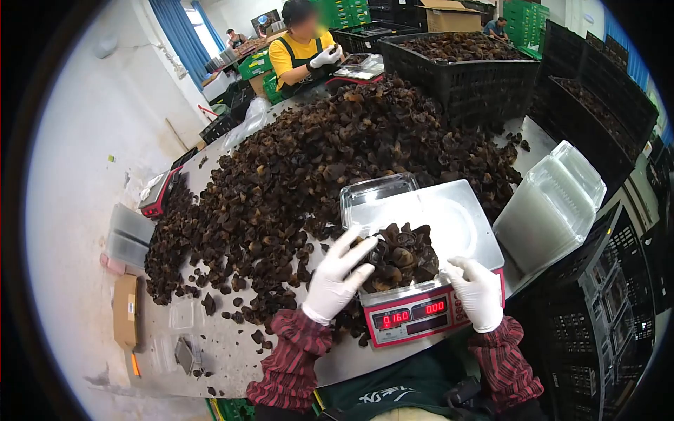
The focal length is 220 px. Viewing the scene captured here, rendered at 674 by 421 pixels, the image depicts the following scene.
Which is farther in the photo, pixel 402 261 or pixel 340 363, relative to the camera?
pixel 340 363

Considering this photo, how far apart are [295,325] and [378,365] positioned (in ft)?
0.844

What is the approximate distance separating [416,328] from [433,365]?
138 millimetres

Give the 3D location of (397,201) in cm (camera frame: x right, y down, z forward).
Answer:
(8.8, -4.3, 45.3)

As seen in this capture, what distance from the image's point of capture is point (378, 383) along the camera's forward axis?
1.324ft

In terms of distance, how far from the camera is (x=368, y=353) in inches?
16.60

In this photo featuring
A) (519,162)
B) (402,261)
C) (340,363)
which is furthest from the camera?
(519,162)

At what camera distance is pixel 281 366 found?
26.8 centimetres

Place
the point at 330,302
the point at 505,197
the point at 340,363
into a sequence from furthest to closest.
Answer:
the point at 505,197 → the point at 340,363 → the point at 330,302

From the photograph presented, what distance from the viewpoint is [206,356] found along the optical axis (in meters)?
0.465

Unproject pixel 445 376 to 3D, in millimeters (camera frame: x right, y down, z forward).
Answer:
(202, 348, 362)

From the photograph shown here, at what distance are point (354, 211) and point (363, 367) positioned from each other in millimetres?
364

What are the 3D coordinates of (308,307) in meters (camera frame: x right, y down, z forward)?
(-0.070, 0.126, 0.292)

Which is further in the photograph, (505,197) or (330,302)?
(505,197)

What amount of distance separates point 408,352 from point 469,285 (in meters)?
0.248

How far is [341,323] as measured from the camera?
45.2 centimetres

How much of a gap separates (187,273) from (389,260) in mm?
805

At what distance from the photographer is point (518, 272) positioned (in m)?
0.436

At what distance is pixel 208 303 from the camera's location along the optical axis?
0.525 meters

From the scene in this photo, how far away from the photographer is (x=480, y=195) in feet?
1.681

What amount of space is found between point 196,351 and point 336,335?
0.501 m

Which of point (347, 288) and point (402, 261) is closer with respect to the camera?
point (347, 288)

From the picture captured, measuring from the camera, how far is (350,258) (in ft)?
1.012
